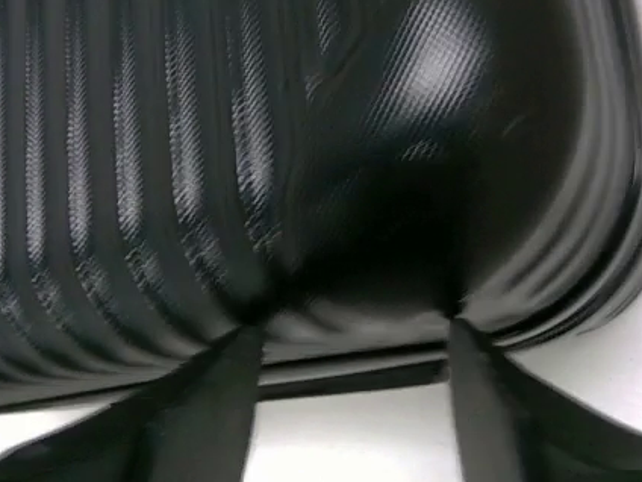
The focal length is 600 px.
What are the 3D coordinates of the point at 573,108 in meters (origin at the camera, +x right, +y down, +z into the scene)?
(0.048, -0.025, 0.110)

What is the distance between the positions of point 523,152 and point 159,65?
0.303 feet

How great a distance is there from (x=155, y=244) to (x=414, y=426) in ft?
0.772

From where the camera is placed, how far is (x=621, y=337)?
0.279 meters

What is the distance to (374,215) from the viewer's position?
11.7 centimetres

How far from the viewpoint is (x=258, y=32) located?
0.137 metres

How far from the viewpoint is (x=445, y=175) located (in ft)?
0.362

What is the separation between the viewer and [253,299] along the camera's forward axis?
0.137 meters

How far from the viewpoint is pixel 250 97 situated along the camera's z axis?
0.443 feet

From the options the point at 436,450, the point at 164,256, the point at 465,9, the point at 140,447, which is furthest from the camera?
the point at 436,450

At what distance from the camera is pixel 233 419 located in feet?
0.410

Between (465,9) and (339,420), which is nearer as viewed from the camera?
(465,9)

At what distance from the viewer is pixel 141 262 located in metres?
0.146

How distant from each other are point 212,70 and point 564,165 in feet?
0.268

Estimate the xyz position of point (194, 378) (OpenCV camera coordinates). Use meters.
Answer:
(-0.022, 0.024, 0.107)

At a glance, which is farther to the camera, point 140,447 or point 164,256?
point 164,256

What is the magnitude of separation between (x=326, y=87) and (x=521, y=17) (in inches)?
1.57

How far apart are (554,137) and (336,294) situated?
5.5 cm

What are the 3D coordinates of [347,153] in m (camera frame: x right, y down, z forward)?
(0.005, -0.017, 0.116)

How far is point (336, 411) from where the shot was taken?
0.365 metres

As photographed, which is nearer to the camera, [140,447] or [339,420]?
[140,447]

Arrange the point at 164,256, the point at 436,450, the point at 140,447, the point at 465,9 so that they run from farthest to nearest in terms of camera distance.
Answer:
1. the point at 436,450
2. the point at 164,256
3. the point at 465,9
4. the point at 140,447

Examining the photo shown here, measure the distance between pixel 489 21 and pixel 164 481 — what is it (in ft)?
0.304
